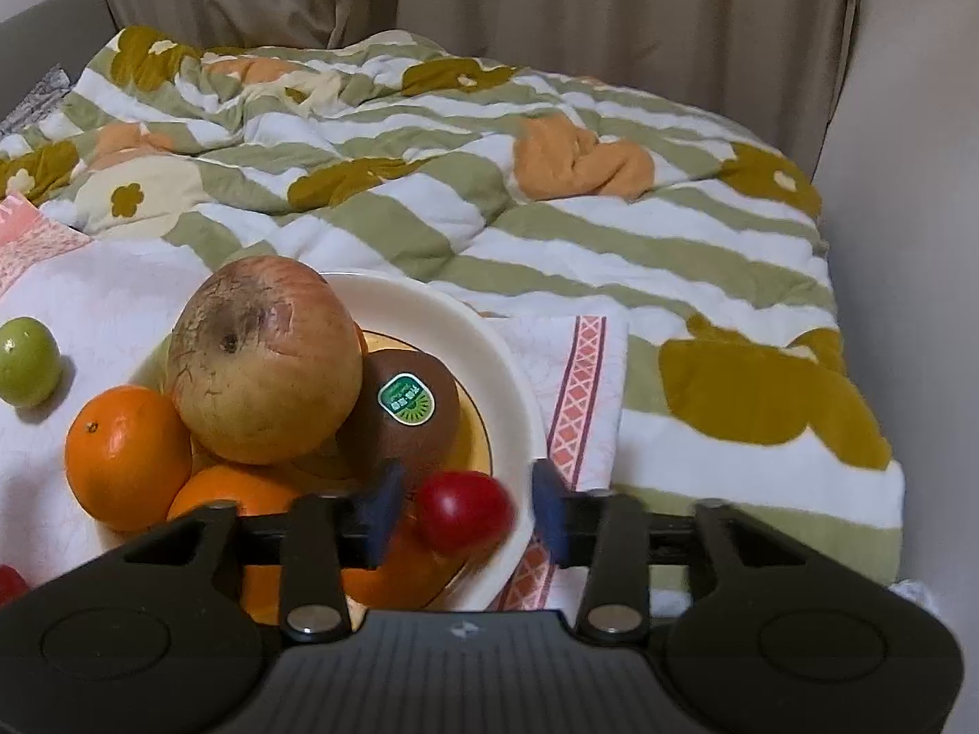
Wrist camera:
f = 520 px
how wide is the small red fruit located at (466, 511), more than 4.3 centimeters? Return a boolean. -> False
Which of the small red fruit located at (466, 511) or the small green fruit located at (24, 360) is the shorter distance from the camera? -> The small red fruit
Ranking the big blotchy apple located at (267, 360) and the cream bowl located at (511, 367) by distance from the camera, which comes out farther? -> The cream bowl
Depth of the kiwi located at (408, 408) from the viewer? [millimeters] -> Roughly 191 millimeters
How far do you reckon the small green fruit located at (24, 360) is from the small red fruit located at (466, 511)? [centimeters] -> Roughly 26.4 centimeters
